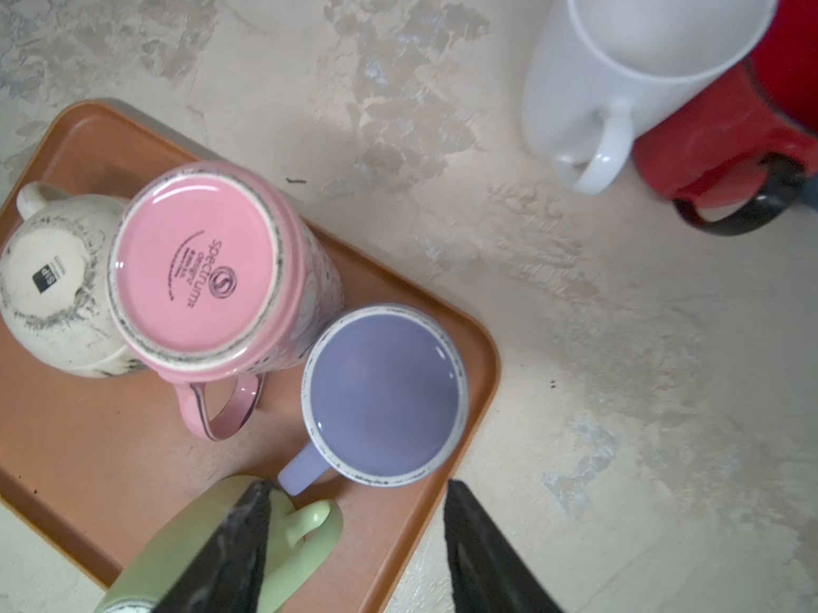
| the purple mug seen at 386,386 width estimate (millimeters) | 72 |
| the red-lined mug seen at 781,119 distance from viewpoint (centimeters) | 15.6 |
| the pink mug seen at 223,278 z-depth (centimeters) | 14.3 |
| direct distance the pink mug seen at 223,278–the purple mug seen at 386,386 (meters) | 0.081 |
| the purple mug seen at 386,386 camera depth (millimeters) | 159 |
